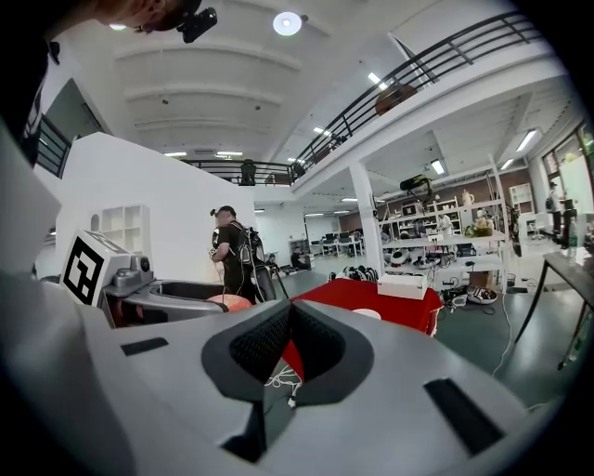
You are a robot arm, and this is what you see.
which one closer to camera, the spot at (381, 152) or the red cloth at (371, 296)?
Answer: the red cloth at (371, 296)
From this vantage point, how far off is the spot at (323, 218) in metres?
Answer: approximately 6.55 metres
What is the distance between the camera and the spot at (212, 145) in metres?
Answer: approximately 5.27 metres
